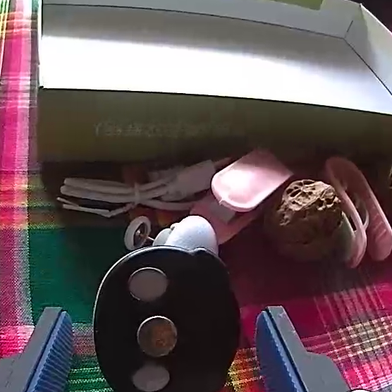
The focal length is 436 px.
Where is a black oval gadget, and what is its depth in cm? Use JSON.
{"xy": [163, 338], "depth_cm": 10.6}
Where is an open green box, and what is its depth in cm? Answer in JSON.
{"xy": [234, 123], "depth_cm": 16.7}
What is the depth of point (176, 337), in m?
0.106
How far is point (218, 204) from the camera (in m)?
0.146
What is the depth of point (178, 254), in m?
0.117
